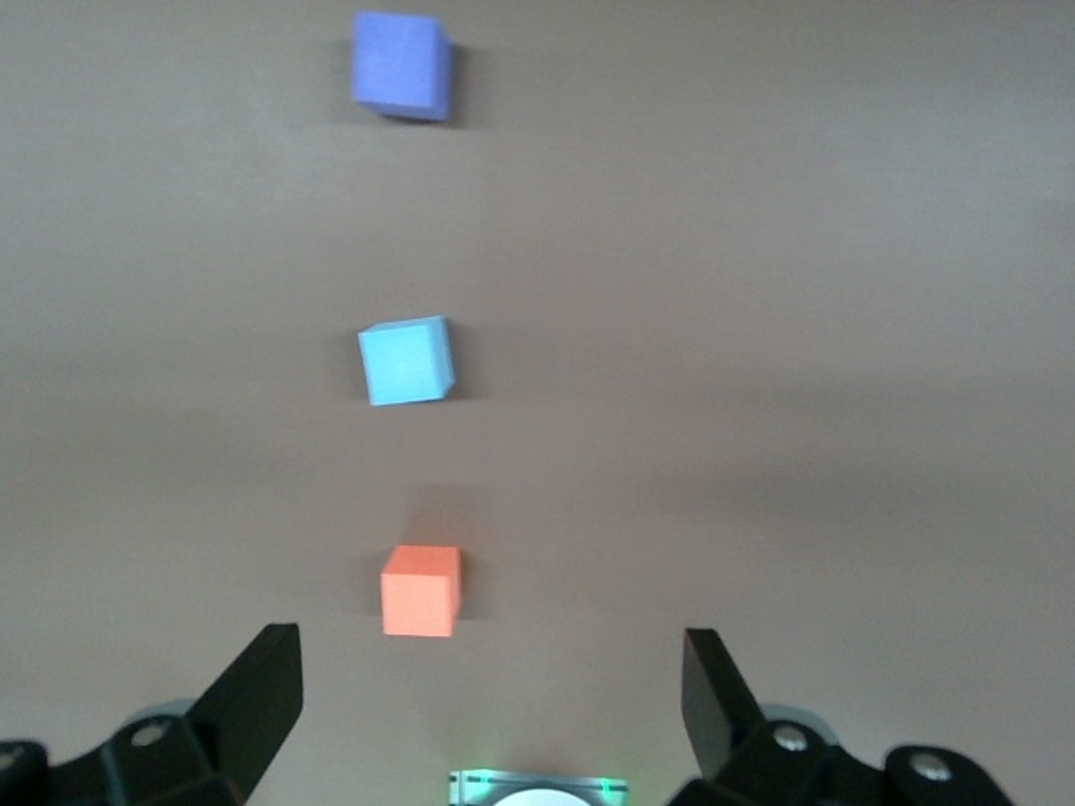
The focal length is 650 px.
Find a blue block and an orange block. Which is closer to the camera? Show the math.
Blue block: pixel (400, 79), depth ≈ 47.3 cm
Orange block: pixel (420, 578), depth ≈ 58.1 cm
Compare the depths: 47.3 < 58.1
Closer: blue block
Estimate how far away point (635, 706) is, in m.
0.677
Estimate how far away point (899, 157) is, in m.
0.535
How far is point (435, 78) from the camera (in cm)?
48.1
